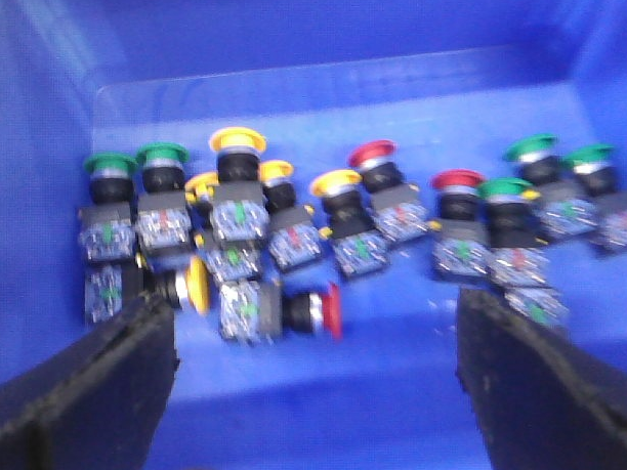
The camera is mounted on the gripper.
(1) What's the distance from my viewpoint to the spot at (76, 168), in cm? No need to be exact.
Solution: 35
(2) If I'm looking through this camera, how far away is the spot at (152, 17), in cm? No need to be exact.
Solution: 35
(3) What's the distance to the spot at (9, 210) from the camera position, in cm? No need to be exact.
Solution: 26
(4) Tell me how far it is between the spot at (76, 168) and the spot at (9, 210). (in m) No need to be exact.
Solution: 0.09
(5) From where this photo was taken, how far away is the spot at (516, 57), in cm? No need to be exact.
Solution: 43
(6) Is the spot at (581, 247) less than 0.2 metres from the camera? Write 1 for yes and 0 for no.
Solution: 0
